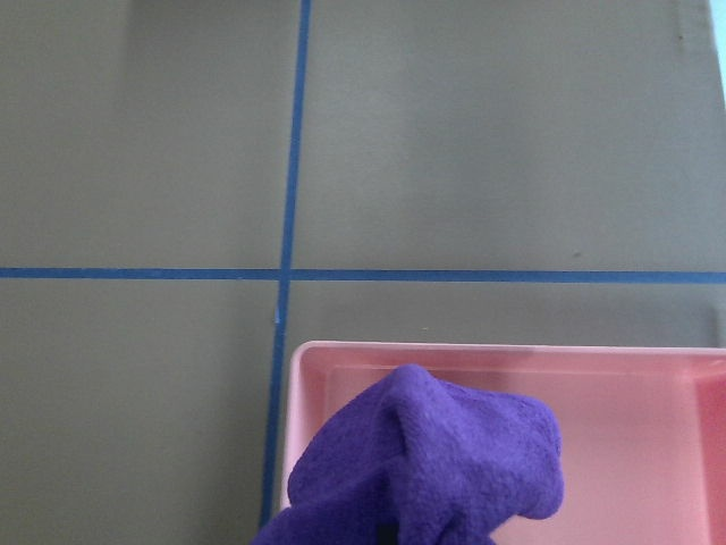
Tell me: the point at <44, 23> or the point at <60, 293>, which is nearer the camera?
The point at <60, 293>
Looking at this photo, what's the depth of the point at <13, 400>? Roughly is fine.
467 mm
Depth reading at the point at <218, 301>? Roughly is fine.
476 mm
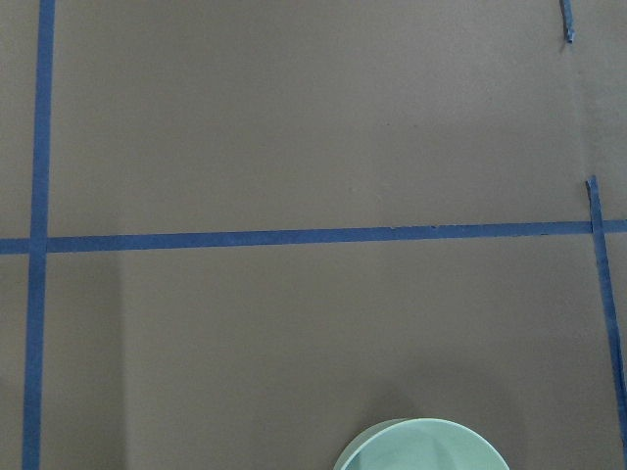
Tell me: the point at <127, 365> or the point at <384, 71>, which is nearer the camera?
The point at <127, 365>
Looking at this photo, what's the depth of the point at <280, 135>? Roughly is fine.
321 mm
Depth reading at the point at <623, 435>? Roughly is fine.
328 mm
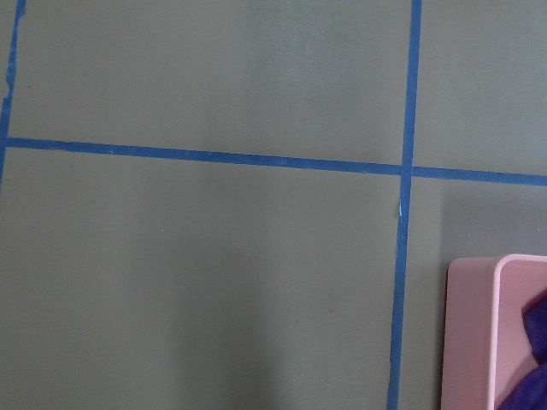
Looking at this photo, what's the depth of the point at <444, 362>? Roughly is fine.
364 mm
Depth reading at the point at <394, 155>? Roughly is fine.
383 mm
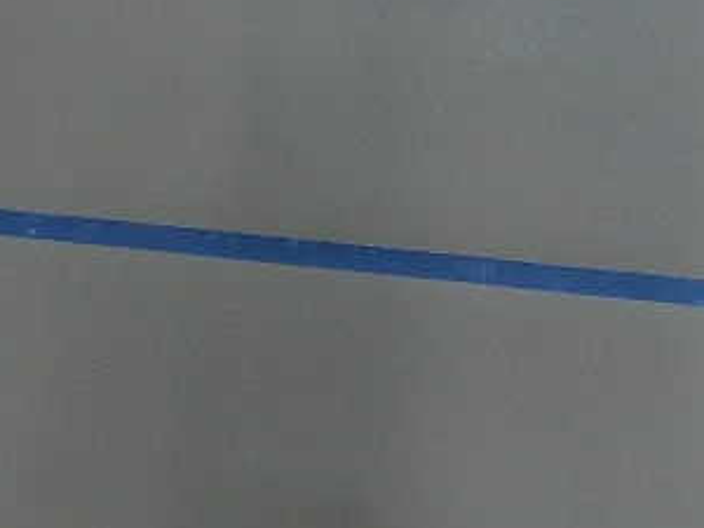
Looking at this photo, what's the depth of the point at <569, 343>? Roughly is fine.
393 mm
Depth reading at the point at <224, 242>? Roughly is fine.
410 mm
